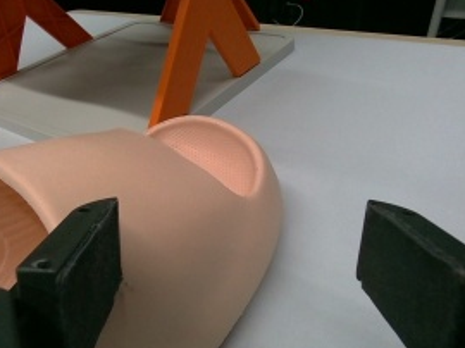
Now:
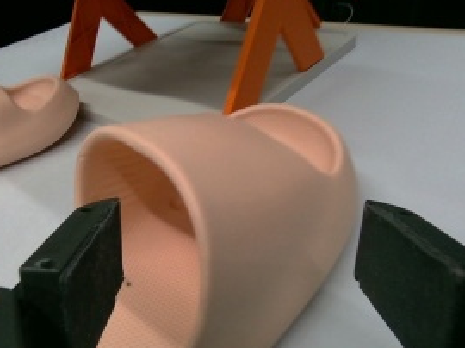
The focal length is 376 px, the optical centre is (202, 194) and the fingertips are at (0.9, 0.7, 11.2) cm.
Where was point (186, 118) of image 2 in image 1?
[88, 138]
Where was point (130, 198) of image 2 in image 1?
[31, 228]
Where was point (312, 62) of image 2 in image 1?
[247, 67]
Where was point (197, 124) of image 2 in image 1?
[96, 147]
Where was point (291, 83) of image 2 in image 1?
[226, 89]
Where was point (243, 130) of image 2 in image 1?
[154, 150]
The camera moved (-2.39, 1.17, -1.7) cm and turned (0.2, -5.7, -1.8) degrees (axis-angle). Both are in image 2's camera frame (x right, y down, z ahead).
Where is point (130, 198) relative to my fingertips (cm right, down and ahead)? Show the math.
Same point in image 1: (31, 228)
Lens distortion: small
Corrected for the turn = (31, 228) rotated by (-0.2, 5.7, 1.8) degrees = (73, 223)
Parallax in x = 73 - 130 = -57 px
Pixels from centre = 73 - 202 = -129 px
Depth = (focal length * move right - pixels from centre * move ahead) / parallax = (376 * (-2.39) - (-129) * (-1.7)) / (-57) = (-898.64 - 219.3) / (-57) = -1117.94 / (-57) = 19.6 cm
Right of the camera = (x - centre x) * depth / focal length = (130 - 202) * 19.6 / 376 = -3.8 cm
Down from the camera = (y - centre y) * depth / focal length = (198 - 194) * 19.6 / 376 = 0.2 cm
From the fingertips = (right, down, depth) - fingertips = (-3.8, 0.2, 19.6) - (0.9, 0.7, 11.2) = (-4.7, -0.5, 8.4) cm
Between the fingers? no
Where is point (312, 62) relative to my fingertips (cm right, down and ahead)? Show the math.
Same point in image 1: (247, 67)
Lens distortion: small
Corrected for the turn = (247, 67) rotated by (-0.2, 5.7, 1.8) degrees = (289, 68)
Parallax in x = 289 - 312 = -23 px
Pixels from centre = 289 - 202 = 87 px
Depth = (focal length * move right - pixels from centre * move ahead) / parallax = (376 * (-2.39) - 87 * (-1.7)) / (-23) = (-898.64 - (-147.9)) / (-23) = -750.74 / (-23) = 32.6 cm
Right of the camera = (x - centre x) * depth / focal length = (312 - 202) * 32.6 / 376 = 9.5 cm
Down from the camera = (y - centre y) * depth / focal length = (62 - 194) * 32.6 / 376 = -11.4 cm
From the fingertips = (right, down, depth) - fingertips = (9.5, -11.4, 32.6) - (0.9, 0.7, 11.2) = (8.6, -12.1, 21.4) cm
Between the fingers? no
